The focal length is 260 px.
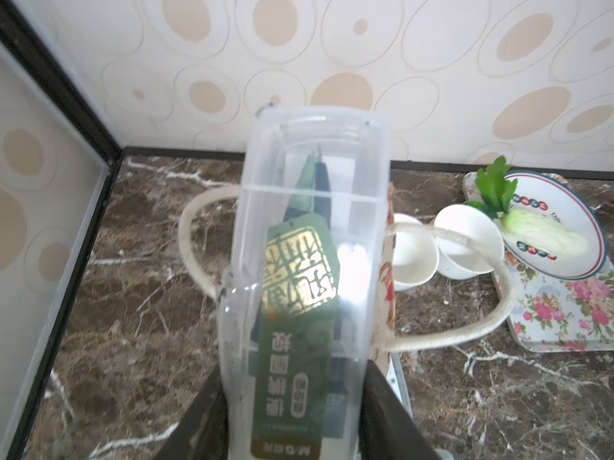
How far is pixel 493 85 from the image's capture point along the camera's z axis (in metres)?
0.423

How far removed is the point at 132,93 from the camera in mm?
403

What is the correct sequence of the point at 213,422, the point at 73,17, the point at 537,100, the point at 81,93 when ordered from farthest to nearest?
the point at 537,100
the point at 81,93
the point at 73,17
the point at 213,422

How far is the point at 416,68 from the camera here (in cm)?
39.4

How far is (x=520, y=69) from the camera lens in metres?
0.403

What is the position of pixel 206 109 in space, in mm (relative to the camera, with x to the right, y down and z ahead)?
(-175, -194, 436)

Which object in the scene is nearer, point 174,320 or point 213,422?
point 213,422

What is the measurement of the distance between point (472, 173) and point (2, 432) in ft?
2.687

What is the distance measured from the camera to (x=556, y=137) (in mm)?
522

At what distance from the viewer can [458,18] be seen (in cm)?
34.1

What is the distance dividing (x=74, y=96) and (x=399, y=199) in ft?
1.844

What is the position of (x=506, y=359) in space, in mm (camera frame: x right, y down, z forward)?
(290, 178, 395)

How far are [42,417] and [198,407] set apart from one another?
1.392 ft

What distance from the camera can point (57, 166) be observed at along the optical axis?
1.276 ft

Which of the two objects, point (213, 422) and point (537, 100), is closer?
point (213, 422)

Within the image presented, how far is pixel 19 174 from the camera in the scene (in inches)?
12.97

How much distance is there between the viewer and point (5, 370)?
31.7 cm

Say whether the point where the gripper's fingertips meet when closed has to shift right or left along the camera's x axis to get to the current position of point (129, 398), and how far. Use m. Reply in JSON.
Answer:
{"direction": "left", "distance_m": 0.224}

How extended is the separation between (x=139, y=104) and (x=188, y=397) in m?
0.433

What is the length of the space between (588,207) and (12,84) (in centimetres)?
91.9

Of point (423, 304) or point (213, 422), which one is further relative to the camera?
point (423, 304)

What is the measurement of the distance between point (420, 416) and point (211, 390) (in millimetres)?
385

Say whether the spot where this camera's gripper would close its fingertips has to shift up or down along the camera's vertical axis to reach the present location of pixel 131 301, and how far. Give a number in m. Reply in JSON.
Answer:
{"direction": "down", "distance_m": 0.048}

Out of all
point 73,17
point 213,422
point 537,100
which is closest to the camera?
point 213,422

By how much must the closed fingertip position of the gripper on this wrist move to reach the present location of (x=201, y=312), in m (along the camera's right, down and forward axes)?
(-0.150, 0.063, 0.276)

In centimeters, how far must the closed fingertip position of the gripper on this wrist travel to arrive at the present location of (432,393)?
36.0

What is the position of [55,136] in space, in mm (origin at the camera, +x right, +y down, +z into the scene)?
(-399, -139, 384)
